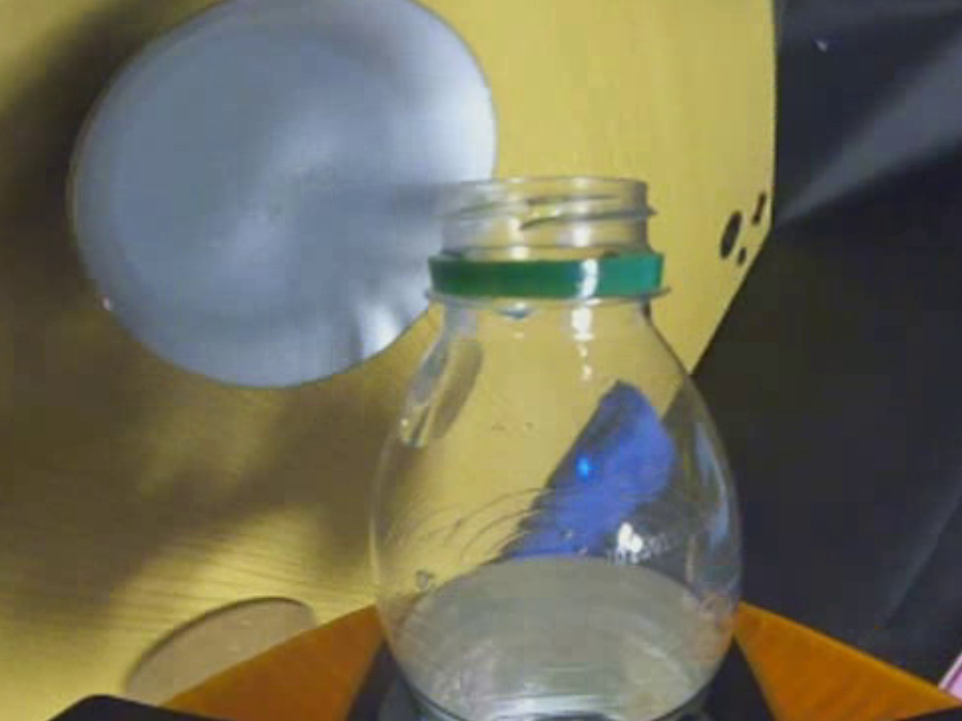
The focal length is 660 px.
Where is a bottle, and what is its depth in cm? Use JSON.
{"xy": [550, 500], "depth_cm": 9.4}
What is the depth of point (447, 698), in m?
0.104
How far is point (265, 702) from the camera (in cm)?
9.6
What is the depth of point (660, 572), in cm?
9.8
